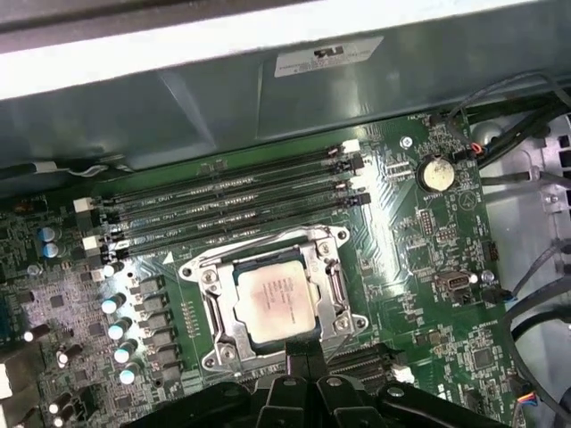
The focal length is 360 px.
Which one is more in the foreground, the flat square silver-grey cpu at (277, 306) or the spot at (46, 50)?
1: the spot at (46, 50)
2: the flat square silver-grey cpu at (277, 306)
1
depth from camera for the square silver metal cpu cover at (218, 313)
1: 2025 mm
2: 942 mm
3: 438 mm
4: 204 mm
4
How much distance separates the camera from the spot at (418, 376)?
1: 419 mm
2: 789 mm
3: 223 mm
3
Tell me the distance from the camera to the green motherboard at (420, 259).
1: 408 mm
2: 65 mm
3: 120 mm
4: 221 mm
4
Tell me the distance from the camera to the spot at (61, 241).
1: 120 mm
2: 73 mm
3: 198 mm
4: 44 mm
3
